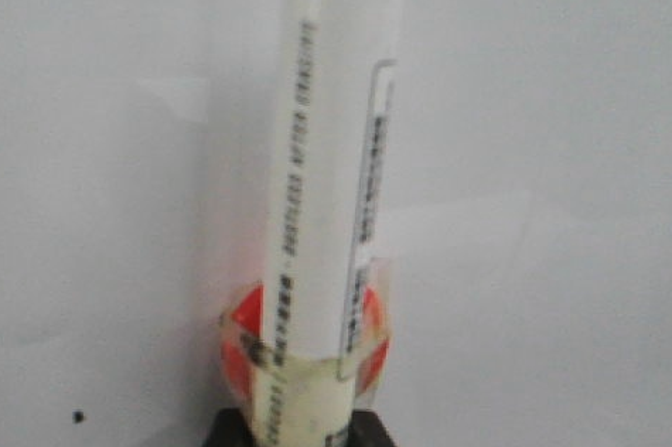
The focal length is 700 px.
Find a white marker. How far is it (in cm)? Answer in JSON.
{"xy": [341, 23], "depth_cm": 8.1}
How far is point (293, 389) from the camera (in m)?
0.099
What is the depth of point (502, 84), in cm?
12.0
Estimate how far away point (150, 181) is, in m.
0.108
